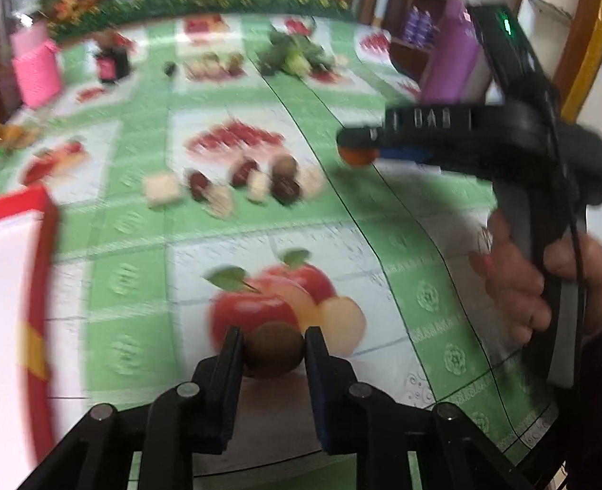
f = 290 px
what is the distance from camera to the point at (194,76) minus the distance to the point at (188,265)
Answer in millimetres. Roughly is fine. ~190mm.
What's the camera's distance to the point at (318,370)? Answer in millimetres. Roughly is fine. ~89mm.
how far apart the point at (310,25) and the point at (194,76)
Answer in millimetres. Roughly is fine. ~316mm.
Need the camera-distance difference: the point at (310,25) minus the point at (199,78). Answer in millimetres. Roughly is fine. ~136mm.
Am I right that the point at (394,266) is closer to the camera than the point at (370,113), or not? Yep.
